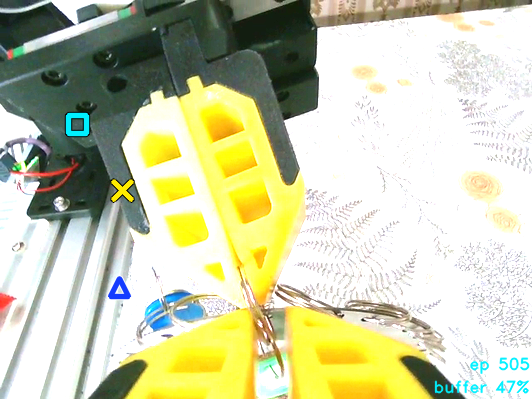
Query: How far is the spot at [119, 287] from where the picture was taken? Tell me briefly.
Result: It's about 26.6cm away.
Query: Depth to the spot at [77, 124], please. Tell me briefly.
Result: Estimated at 11.0cm.
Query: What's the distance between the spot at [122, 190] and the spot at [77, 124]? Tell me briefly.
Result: Close to 3.9cm.
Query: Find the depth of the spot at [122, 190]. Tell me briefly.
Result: 9.1cm from the camera.
